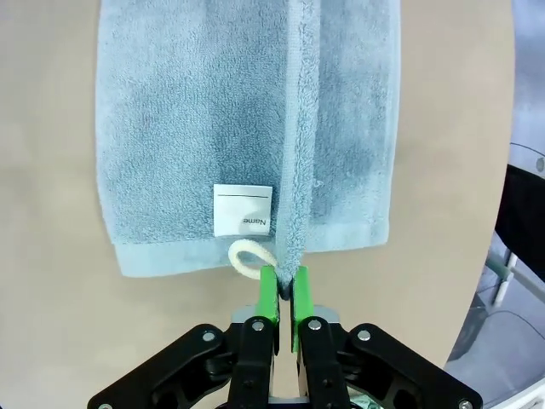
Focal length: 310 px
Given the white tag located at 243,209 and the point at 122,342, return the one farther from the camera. the point at 122,342
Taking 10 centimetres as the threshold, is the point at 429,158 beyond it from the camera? yes
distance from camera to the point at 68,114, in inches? about 6.2 inches
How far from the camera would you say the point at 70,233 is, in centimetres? about 18.3 centimetres
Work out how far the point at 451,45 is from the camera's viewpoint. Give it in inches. about 6.4 inches
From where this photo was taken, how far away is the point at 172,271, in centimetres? about 19.8 centimetres
